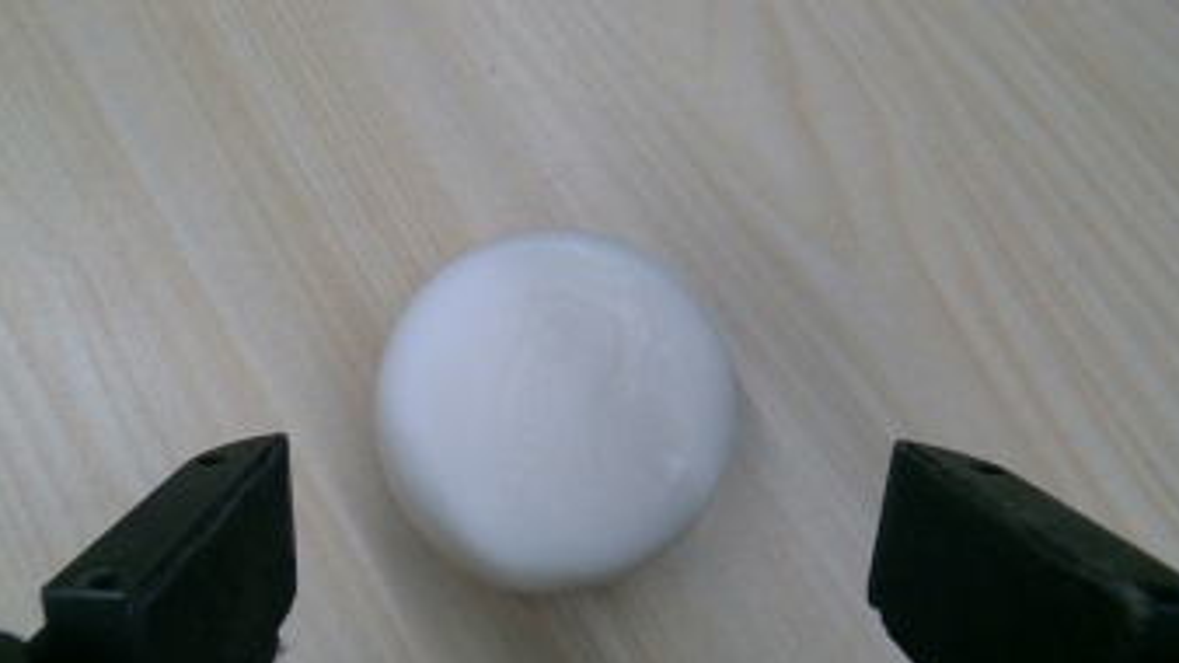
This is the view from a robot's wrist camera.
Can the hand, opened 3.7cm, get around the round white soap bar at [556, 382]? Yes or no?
no
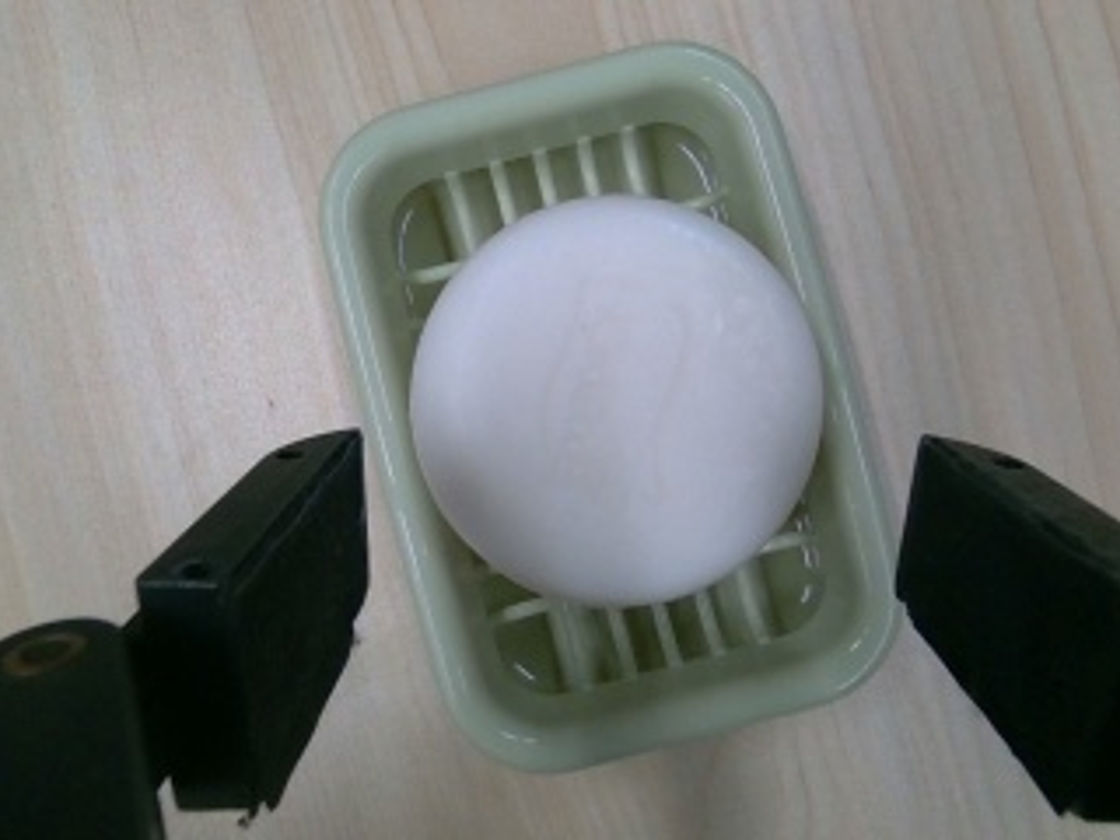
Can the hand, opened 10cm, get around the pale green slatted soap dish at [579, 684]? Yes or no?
yes
